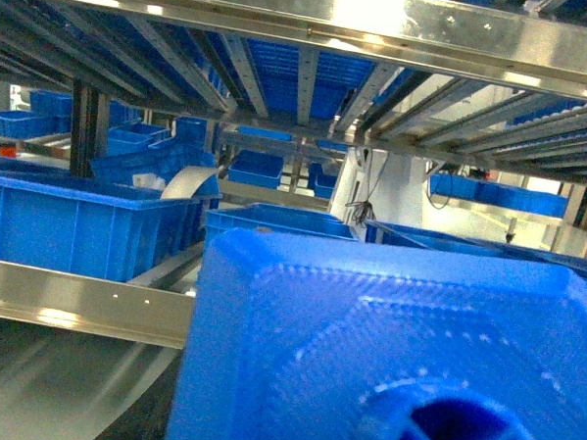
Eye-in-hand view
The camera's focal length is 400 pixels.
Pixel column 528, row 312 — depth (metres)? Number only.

0.063

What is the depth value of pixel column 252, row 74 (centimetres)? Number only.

96.4

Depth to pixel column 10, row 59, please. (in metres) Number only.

1.250

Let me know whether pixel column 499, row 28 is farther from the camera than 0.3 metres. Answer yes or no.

yes

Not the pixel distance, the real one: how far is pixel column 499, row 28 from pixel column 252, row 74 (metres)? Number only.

0.561

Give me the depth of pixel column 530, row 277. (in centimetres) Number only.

6.9

